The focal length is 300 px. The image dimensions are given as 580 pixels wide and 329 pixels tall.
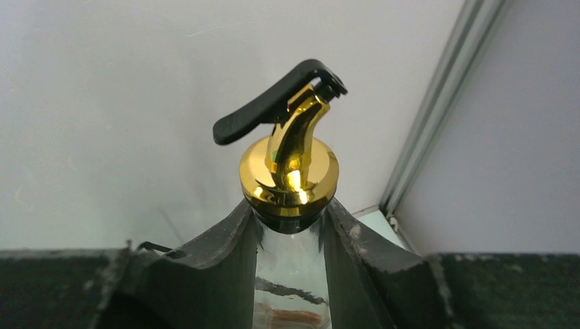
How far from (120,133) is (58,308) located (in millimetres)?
276

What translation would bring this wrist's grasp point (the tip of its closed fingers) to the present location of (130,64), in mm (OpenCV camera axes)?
(-126, -97, 79)

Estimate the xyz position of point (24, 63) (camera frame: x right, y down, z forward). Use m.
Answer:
(-0.184, -0.070, 0.201)

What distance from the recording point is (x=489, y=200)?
396 mm

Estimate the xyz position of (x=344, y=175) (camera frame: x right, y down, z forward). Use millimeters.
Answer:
(85, 15, 485)

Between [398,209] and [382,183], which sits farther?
[398,209]

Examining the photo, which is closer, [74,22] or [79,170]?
[74,22]

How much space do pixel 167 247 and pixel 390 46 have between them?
15.64 inches

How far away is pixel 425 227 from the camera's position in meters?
0.55

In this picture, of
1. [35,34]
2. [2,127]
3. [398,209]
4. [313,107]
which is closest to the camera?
[313,107]

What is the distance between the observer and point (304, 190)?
0.325 feet

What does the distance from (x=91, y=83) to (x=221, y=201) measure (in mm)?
219

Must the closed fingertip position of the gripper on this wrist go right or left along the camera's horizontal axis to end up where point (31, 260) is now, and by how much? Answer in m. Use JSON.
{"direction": "left", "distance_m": 0.030}

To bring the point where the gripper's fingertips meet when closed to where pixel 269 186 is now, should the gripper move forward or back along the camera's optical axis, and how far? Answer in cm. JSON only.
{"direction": "back", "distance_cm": 5.1}

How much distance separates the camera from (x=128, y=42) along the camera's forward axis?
0.711 feet

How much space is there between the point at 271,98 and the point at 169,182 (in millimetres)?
295

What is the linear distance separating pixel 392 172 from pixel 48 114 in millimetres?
497

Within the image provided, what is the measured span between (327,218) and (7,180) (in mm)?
301

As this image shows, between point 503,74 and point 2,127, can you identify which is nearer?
point 2,127

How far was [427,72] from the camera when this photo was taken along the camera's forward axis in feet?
1.23

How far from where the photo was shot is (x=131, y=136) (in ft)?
0.90

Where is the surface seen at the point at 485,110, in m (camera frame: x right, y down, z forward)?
(0.240, -0.069, 0.363)

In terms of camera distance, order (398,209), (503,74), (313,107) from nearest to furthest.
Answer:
1. (313,107)
2. (503,74)
3. (398,209)

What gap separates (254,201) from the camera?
101 millimetres

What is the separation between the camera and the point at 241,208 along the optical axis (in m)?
0.12

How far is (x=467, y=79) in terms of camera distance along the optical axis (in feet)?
1.21

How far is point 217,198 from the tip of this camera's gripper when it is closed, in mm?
266
